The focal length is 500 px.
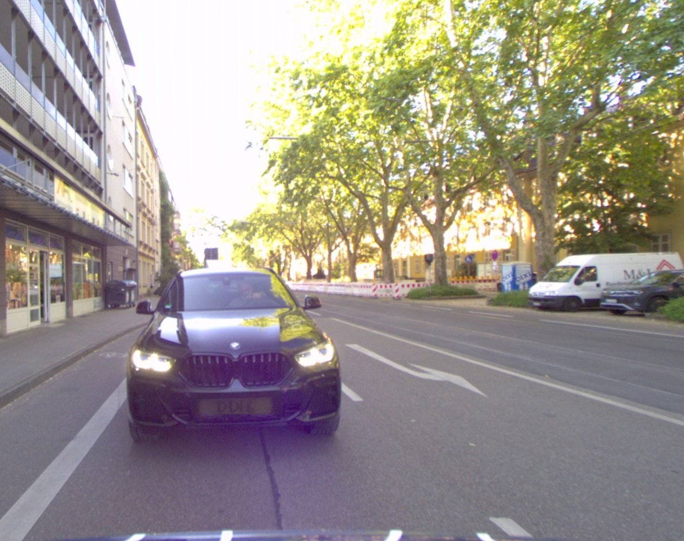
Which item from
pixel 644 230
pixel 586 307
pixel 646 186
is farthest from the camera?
pixel 644 230

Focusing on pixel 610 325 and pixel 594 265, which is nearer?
pixel 610 325

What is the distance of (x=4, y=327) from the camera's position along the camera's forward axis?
10618 mm

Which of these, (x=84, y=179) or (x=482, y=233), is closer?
(x=84, y=179)

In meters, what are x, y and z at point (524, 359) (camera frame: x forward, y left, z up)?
(10.32, -3.18, -1.68)

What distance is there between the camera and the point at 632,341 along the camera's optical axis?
13.6m

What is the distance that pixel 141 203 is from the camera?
3646 cm

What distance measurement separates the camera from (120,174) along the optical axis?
2715cm

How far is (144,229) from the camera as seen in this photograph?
39158 mm

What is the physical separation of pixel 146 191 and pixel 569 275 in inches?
1242

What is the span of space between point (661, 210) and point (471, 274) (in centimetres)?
2095

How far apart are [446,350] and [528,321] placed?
8.47 metres

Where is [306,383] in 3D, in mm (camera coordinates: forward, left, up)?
(4410, 367, -991)

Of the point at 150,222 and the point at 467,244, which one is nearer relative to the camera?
the point at 150,222

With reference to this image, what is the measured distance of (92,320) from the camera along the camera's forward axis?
16.7 meters

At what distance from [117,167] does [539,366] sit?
2406 cm

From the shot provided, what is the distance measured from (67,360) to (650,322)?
18.1m

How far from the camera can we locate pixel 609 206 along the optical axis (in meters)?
34.3

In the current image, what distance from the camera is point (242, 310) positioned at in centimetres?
622

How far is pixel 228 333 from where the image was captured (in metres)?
4.77

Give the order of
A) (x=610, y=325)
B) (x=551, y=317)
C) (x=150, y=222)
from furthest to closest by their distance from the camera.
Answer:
(x=150, y=222) > (x=551, y=317) > (x=610, y=325)

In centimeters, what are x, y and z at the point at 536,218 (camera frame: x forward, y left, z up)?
(2684, -872, 243)

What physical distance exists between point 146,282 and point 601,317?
31.4m
